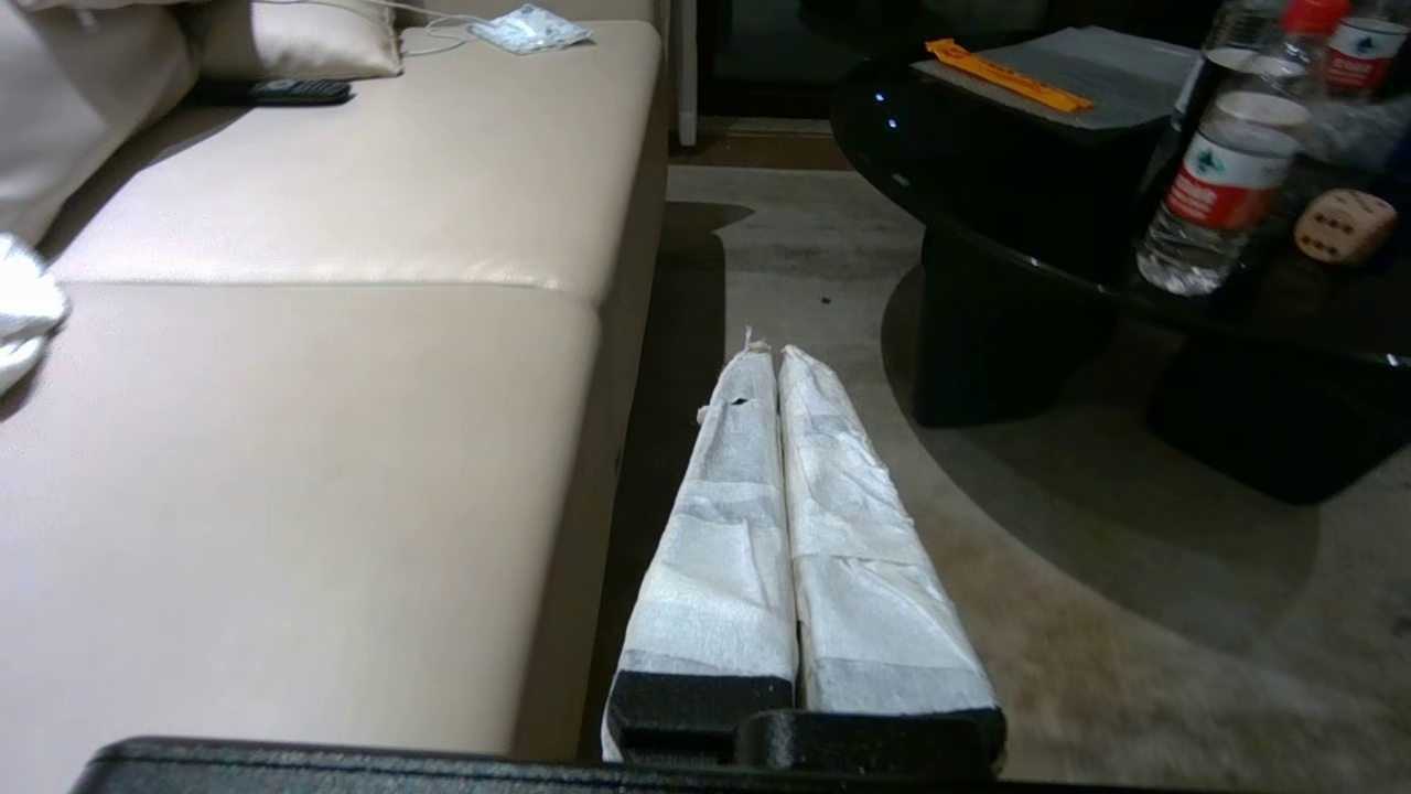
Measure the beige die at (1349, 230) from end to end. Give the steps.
Actual span ≈ 6.7 cm
Edge pixels: (1313, 203), (1376, 251)
Span in pixels = √((1376 - 1313)² + (251 - 203)²) = 79 px
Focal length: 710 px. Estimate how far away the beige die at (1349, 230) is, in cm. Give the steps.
Depth = focal length · actual span / span in pixels = 710 · 6.7 / 79 = 60.2 cm
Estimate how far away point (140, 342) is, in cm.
52.3
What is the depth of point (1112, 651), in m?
0.83
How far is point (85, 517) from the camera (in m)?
0.39
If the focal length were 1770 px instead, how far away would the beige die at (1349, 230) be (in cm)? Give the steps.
Depth = focal length · actual span / span in pixels = 1770 · 6.7 / 79 = 150.1 cm
